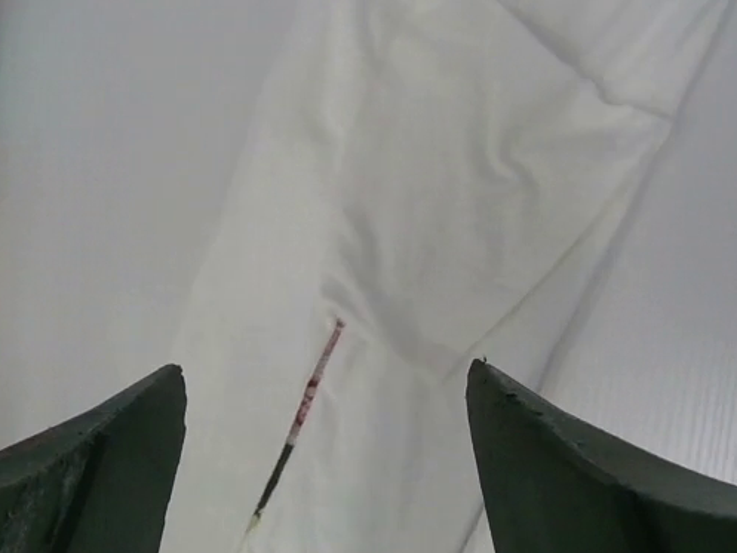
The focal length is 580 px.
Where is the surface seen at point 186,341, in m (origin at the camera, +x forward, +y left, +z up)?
(0.434, 0.139, -0.050)

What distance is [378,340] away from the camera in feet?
1.233

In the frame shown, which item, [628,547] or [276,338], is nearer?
[628,547]

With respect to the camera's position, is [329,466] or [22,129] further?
[22,129]

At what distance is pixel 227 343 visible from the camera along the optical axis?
41.9 cm

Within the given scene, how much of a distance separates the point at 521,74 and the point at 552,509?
314mm

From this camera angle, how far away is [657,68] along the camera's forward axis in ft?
1.077

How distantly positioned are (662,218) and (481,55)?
5.73 inches

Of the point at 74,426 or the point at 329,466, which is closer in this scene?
the point at 74,426

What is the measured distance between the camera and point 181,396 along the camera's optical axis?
0.464 ft

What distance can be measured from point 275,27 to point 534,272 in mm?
258

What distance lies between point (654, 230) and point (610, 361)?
7.5 centimetres

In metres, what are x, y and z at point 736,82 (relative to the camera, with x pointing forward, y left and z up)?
(0.314, -0.192, 0.101)

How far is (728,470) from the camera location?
11.73 inches

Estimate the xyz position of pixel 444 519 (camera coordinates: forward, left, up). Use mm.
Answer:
(350, -46, -148)

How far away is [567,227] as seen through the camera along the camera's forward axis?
0.338 metres

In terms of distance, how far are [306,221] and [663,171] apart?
220 millimetres

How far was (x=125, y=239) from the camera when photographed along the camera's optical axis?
467 mm

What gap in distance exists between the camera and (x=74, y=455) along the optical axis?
8.4cm

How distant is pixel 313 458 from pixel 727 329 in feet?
0.835

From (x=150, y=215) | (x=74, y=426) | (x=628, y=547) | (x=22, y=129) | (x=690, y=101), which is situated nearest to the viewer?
(x=628, y=547)

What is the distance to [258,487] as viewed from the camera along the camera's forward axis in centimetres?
40.0

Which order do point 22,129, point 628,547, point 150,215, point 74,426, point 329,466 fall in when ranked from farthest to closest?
point 22,129
point 150,215
point 329,466
point 74,426
point 628,547
